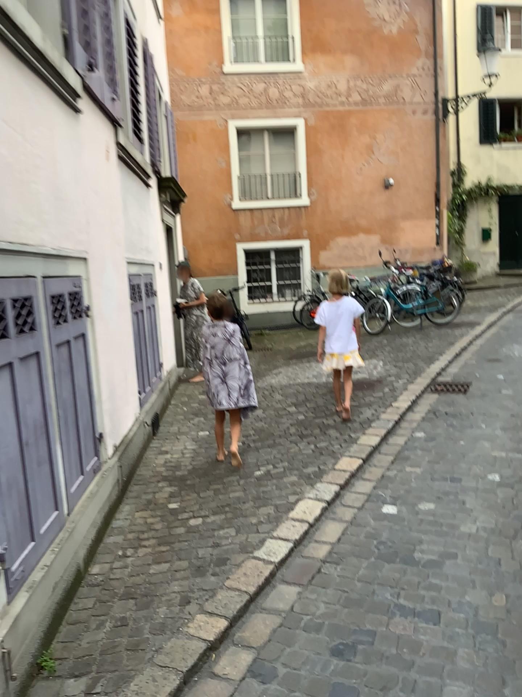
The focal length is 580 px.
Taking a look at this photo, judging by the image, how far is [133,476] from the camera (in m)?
4.14

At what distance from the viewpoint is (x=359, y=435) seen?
4.43 m

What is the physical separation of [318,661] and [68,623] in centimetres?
106

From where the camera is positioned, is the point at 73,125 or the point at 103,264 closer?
the point at 73,125

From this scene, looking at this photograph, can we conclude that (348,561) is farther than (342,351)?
No

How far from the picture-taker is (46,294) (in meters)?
2.69

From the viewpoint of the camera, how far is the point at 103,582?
2713mm

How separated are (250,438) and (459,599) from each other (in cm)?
253

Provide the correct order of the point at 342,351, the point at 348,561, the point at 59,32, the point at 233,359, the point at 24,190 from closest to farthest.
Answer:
the point at 24,190
the point at 348,561
the point at 59,32
the point at 233,359
the point at 342,351

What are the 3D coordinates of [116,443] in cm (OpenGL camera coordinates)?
(-97, -65, -389)

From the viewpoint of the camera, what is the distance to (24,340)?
2.40m

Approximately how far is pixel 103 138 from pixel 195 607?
3076mm

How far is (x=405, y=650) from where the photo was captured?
84.6 inches

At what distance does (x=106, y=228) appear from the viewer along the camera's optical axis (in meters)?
3.94

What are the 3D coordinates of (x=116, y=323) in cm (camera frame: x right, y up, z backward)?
(-104, 16, -415)

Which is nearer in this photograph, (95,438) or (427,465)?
(95,438)

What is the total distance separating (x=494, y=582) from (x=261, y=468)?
5.92ft

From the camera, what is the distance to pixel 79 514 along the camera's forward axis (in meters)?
2.79

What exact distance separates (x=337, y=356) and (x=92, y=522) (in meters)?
2.59

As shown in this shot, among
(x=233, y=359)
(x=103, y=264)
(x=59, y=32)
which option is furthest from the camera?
(x=233, y=359)

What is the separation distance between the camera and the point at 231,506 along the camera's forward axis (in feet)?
11.2

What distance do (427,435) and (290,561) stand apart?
1979mm

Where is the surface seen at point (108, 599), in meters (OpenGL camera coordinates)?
(-0.68, -1.11, -2.57)
